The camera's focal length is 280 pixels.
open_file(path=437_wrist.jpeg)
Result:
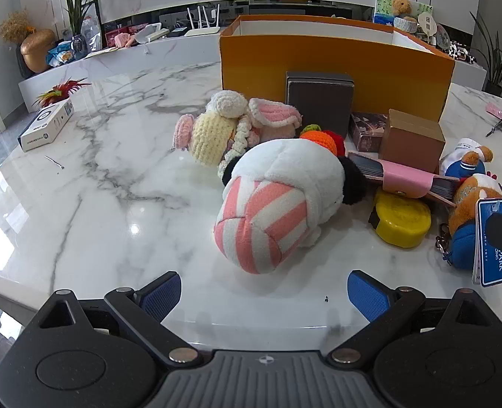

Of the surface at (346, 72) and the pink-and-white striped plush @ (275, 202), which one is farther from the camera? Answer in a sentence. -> My answer is the surface at (346, 72).
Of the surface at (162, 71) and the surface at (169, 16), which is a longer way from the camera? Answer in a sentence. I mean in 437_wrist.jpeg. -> My answer is the surface at (169, 16).
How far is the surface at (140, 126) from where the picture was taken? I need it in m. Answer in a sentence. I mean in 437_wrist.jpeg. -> That's 0.361 m.
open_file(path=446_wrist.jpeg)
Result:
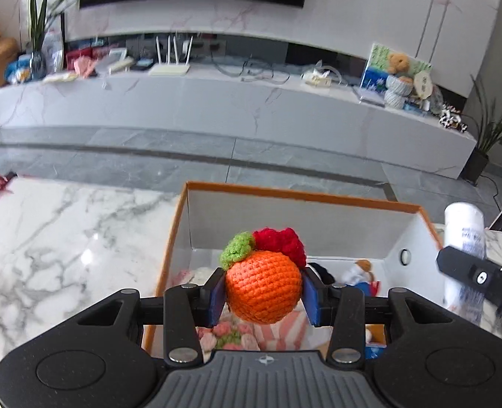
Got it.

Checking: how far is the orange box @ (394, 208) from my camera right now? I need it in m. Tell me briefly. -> About 0.309 m from the camera.
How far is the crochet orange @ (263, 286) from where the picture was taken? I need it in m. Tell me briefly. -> About 0.122 m.
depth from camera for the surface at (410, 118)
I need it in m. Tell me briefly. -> Roughly 1.210 m from the viewpoint.
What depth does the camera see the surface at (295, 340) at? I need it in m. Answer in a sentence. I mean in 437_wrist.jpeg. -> It's roughly 0.155 m from the lens.
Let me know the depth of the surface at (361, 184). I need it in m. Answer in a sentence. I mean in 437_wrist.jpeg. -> It's 0.193 m away.
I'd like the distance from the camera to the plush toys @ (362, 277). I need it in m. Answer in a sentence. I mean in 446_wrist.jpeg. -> The plush toys @ (362, 277) sit about 0.293 m away.
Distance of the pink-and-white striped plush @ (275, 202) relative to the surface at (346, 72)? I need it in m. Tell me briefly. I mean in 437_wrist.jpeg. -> Just about 0.215 m.
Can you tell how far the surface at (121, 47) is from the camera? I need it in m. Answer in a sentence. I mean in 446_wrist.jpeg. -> It's roughly 1.273 m from the lens.
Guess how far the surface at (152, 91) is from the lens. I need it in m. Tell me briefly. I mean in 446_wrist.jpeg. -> 1.224 m from the camera.
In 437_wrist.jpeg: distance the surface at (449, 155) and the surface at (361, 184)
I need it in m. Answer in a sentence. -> It's about 0.111 m.
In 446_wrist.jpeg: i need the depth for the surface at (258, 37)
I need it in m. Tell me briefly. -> 1.267 m.
